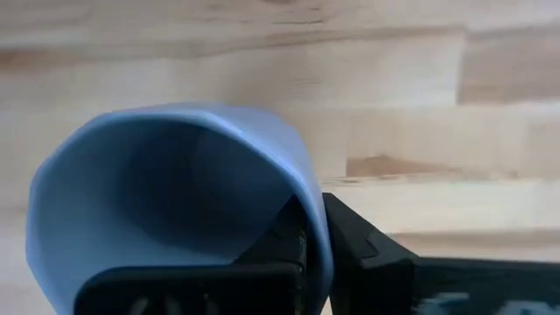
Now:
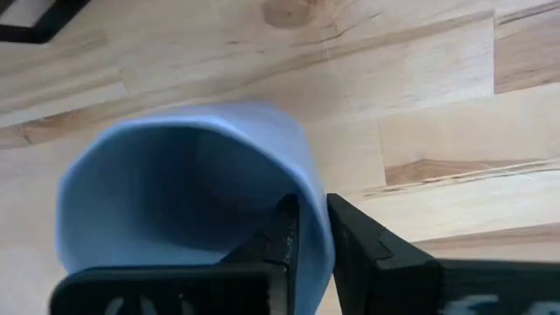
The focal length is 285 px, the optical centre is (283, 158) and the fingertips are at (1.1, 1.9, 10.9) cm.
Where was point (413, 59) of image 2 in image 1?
[389, 57]
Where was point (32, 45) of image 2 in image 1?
out of view
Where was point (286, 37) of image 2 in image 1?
[271, 11]
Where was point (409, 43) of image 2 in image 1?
[387, 41]
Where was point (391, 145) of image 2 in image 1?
[355, 138]
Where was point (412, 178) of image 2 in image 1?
[371, 172]
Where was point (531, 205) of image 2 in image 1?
[471, 210]
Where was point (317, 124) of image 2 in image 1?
[288, 106]
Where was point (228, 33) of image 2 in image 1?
out of view
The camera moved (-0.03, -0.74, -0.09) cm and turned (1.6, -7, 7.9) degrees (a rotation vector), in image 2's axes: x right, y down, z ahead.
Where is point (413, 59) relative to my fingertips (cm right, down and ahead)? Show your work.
Match in image 1: (389, 57)
Lens distortion: small
Without the rotation = (389, 57) rotated by (-1.6, 7, -7.9) degrees = (414, 44)
Disparity in y = 44 − 59 = -15 px
Pixels from centre = 44 − 158 = -114 px
Depth = (focal length × move down − pixels from centre × move ahead) ÷ disparity = (285 × (-0.74) − (-114) × (-0.09)) ÷ (-15) = (-210.9 − 10.26) ÷ (-15) = -221.16 ÷ (-15) = 14.7 cm
Right of the camera = (x − centre x) × depth ÷ focal length = (413 − 283) × 14.7 ÷ 285 = 6.7 cm
Down from the camera = (y − centre y) × depth ÷ focal length = (59 − 158) × 14.7 ÷ 285 = -5.1 cm
From the fingertips = (right, down, depth) − fingertips = (6.7, -5.1, 14.7) − (1.1, 1.9, 10.9) = (5.6, -7.0, 3.8) cm
Would closing now pinch that exact spot? no
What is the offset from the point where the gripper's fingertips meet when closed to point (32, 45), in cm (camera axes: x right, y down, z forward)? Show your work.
Match in image 1: out of view, so can't triangulate
Estimated depth ≈ 17.0 cm
Right of the camera ≈ -15.2 cm
Down from the camera ≈ -6.9 cm
From the fingertips = (right, down, depth) − fingertips = (-15.2, -6.9, 17.0) − (1.1, 1.9, 10.9) = (-16.3, -8.8, 6.1) cm
Would closing now pinch that exact spot? no
